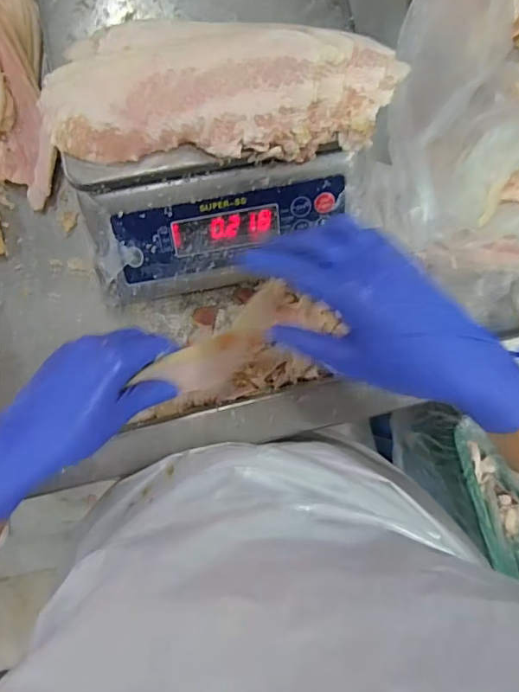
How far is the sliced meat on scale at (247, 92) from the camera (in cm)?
34.4
